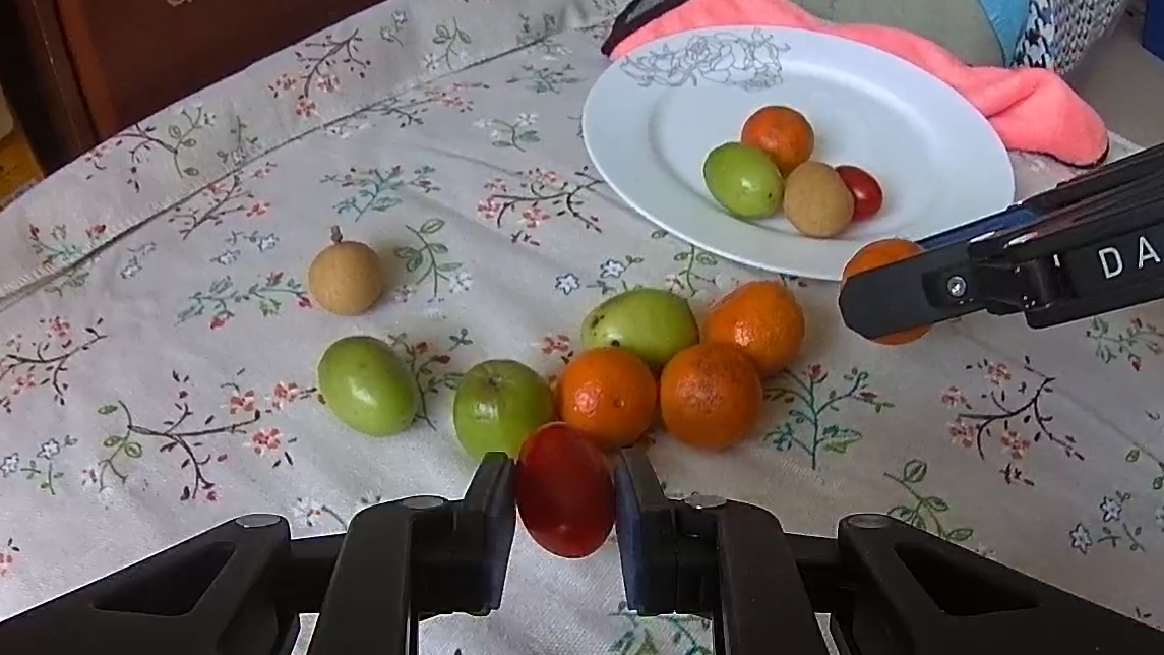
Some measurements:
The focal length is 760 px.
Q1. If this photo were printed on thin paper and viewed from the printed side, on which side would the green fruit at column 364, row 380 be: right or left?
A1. left

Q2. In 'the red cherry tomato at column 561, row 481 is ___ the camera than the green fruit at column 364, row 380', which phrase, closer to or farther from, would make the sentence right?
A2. closer to

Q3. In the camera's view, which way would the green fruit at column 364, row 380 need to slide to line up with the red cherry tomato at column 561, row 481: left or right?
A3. right

